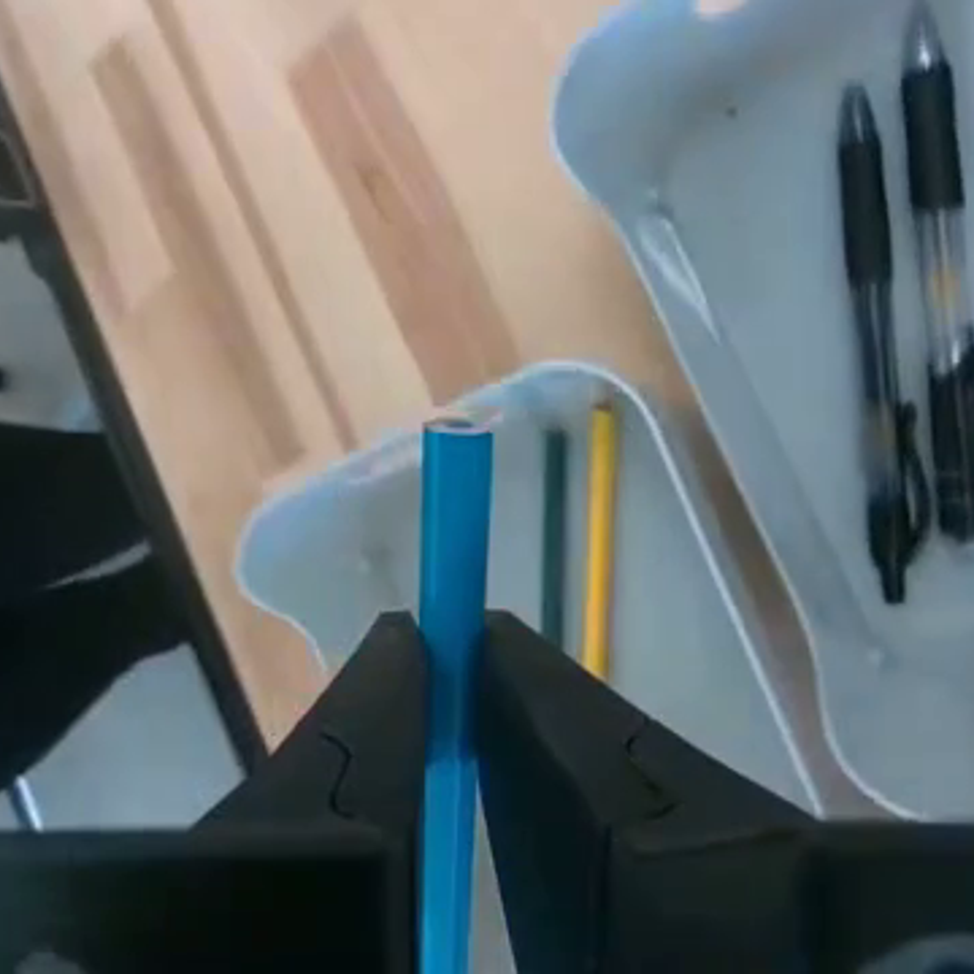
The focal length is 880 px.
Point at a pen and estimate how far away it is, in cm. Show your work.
Position in the image: (896, 496)
Endpoints: (862, 87), (905, 599)
Size in pixels = sqrt((905 - 862)^2 + (599 - 87)^2) = 514 px
Physical size ≈ 14.4 cm
Distance = focal length * physical size / size in pixels = 880 * 14.4 / 514 = 24.7 cm
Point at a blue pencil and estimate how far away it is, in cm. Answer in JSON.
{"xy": [458, 445], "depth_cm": 9.7}
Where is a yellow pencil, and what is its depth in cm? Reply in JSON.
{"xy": [604, 434], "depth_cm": 28.8}
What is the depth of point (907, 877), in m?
0.04
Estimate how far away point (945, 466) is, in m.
0.24
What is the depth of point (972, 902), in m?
0.04
